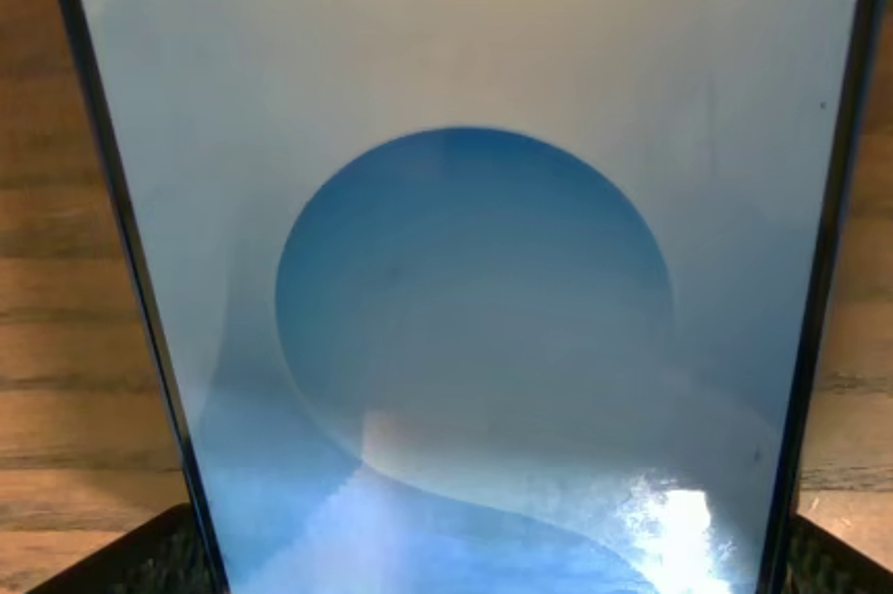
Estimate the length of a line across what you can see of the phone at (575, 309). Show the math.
True span ≈ 8.3 cm
Endpoints: (144, 309), (823, 309)
Apparent span = 823 − 144 = 679 px
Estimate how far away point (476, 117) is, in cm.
7.3
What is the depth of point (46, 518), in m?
0.10
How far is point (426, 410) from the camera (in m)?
0.09
